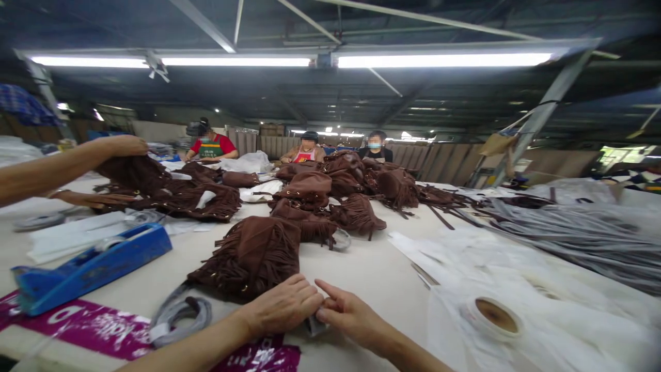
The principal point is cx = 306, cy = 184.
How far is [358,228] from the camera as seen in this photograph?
0.568 meters

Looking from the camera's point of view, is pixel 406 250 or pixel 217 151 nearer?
pixel 406 250

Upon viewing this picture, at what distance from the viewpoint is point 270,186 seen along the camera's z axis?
101.3 cm

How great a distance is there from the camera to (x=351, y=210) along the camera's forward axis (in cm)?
63.5

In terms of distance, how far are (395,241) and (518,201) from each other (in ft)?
3.342

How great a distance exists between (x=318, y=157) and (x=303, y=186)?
131.6cm

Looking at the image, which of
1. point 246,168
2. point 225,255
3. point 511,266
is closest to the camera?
point 225,255

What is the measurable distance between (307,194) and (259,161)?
3.771 ft

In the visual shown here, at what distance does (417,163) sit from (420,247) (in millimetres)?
7813

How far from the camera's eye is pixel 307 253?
1.639 feet

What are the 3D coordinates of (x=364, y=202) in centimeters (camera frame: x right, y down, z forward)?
(24.1, 10.1, 68.0)

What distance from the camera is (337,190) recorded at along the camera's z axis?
37.82 inches

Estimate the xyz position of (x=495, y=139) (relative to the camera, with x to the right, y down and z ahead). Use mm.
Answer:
(1321, -424, 1138)

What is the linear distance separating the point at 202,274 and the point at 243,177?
31.53 inches

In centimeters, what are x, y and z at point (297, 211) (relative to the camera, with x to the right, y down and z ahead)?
(-3.3, 12.3, 55.1)

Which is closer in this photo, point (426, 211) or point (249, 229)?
point (249, 229)

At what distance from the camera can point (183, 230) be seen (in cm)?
54.6

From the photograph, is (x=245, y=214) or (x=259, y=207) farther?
(x=259, y=207)

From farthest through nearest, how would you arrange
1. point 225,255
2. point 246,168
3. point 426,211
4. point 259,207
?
1. point 246,168
2. point 426,211
3. point 259,207
4. point 225,255

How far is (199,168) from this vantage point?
1.072m

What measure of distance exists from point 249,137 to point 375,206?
2.930 meters

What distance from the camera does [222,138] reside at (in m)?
1.956

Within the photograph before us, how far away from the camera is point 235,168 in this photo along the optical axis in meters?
1.407
